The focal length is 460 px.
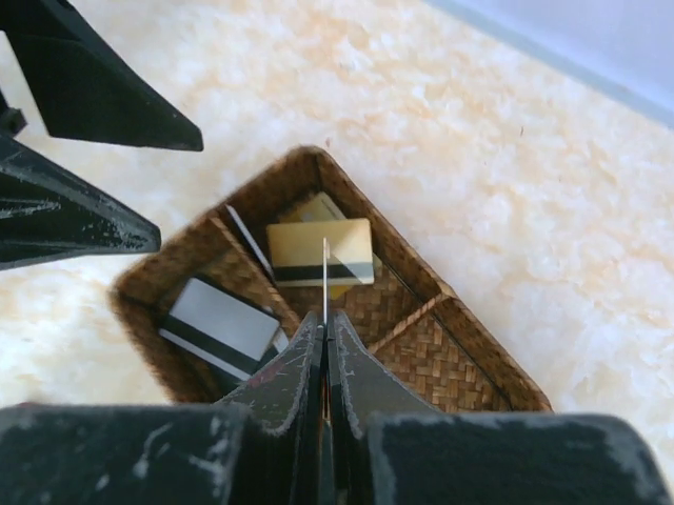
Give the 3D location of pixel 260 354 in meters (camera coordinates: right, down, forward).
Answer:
(-0.062, 0.083, 0.370)

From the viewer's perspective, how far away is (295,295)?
380 millimetres

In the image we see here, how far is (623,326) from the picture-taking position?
0.381 metres

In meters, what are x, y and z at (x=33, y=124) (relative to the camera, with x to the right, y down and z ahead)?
(-0.301, -0.127, 0.450)

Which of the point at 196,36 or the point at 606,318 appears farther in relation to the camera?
the point at 196,36

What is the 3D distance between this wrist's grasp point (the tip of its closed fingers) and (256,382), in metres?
0.062

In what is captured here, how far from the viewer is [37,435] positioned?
0.106 feet

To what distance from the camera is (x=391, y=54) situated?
18.49 inches

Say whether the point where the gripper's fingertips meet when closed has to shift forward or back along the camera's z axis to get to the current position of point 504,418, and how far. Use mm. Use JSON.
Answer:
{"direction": "back", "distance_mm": 115}

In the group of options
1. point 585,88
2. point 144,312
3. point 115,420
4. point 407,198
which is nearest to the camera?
point 115,420

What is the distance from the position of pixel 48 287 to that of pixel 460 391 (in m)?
0.363

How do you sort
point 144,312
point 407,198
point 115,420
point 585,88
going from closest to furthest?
point 115,420, point 144,312, point 407,198, point 585,88

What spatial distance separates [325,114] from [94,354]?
11.85 inches

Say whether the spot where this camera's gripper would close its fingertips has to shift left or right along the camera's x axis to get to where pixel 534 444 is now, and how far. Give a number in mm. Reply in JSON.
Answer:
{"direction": "right", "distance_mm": 17}

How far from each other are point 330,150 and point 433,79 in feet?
0.434

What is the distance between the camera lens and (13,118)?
0.210 meters

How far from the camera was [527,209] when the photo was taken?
0.414 metres

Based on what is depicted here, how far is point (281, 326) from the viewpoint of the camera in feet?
1.229

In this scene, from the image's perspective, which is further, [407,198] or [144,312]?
[407,198]

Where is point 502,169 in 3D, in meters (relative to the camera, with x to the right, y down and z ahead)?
(0.156, -0.078, 0.427)

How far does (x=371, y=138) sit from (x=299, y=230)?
0.135 meters

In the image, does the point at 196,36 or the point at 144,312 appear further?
the point at 196,36

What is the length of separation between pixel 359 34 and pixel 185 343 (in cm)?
35.4

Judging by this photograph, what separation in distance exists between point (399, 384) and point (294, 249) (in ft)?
0.927

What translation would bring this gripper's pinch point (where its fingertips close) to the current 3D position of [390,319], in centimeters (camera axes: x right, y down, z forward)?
(4.8, 3.5, 23.5)

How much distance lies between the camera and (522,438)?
0.107 feet

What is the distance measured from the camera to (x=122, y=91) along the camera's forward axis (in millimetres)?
206
